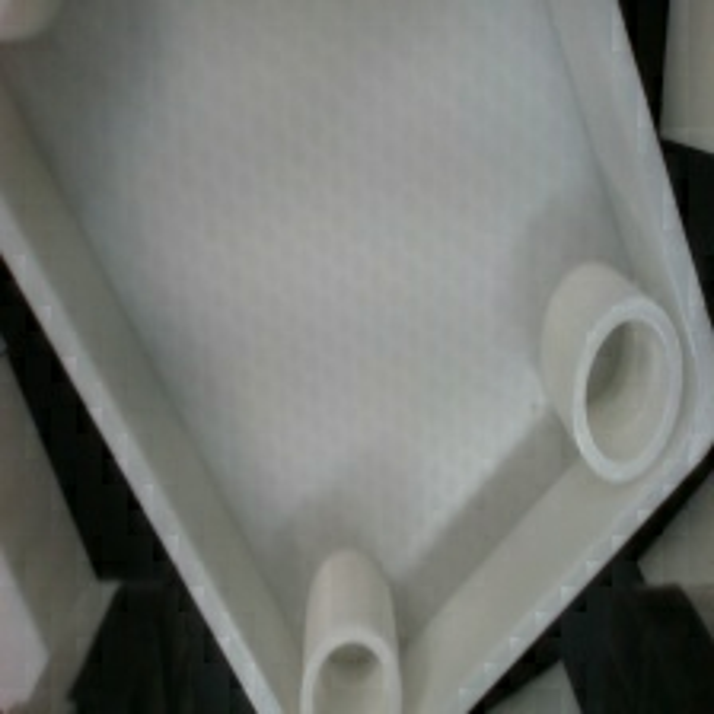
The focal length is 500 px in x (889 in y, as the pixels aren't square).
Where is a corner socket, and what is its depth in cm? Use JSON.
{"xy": [352, 639], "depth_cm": 18.1}
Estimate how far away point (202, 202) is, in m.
0.164
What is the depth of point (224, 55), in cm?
15.6
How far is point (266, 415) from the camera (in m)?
0.179
